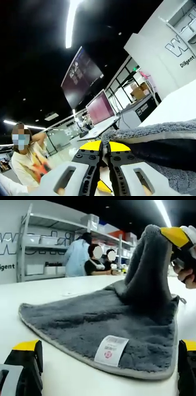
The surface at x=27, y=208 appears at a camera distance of 1.70 m.
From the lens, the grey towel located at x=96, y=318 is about 0.21 m away.
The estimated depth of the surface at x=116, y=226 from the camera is 4.11 m.
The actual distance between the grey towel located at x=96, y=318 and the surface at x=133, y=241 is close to 5.03 m.
